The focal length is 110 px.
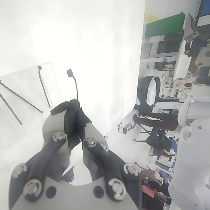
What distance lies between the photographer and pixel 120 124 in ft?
7.624

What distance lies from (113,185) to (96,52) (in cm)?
32.1

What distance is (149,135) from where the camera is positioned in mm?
3496

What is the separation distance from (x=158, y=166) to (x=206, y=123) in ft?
19.689

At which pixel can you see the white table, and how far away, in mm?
(0, 21), 132 mm

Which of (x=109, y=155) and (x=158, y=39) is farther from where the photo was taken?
(x=158, y=39)

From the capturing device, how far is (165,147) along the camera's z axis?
3.278 metres

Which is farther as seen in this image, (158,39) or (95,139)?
(158,39)

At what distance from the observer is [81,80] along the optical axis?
289 mm

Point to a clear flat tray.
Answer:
[24,81]

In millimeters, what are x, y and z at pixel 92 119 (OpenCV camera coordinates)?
(-45, 46, 356)

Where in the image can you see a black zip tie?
[69,73]

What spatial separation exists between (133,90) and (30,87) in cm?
50.0

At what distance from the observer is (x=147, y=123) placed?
2.807m

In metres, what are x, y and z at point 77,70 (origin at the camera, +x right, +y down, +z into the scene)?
(-0.071, -0.085, 0.270)

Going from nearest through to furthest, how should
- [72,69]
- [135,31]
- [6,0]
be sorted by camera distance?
1. [6,0]
2. [72,69]
3. [135,31]

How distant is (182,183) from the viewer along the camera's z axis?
40.4cm

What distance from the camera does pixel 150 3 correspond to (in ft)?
7.337

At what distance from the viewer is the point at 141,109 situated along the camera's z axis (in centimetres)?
252.4

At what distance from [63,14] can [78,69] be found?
0.108m
